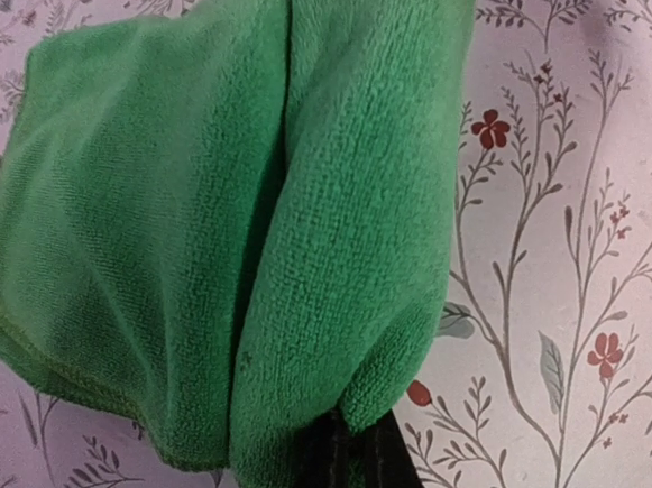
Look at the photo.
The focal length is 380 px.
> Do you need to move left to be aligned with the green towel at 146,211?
yes
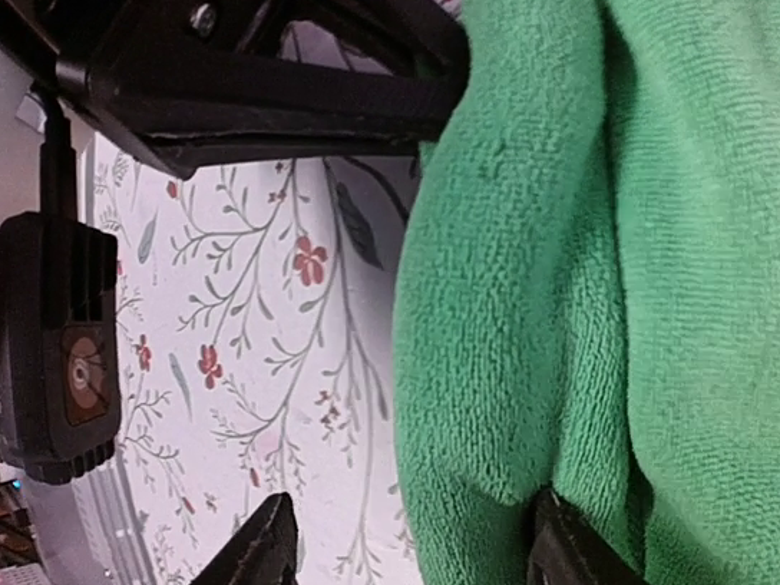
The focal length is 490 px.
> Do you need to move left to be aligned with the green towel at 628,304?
no
